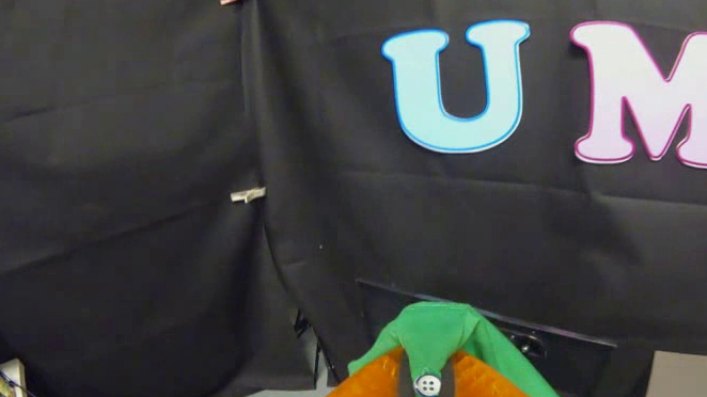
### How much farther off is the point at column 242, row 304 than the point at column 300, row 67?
0.205 meters.

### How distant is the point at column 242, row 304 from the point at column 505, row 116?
1.018 meters.

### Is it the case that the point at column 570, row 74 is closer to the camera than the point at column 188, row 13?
Yes.

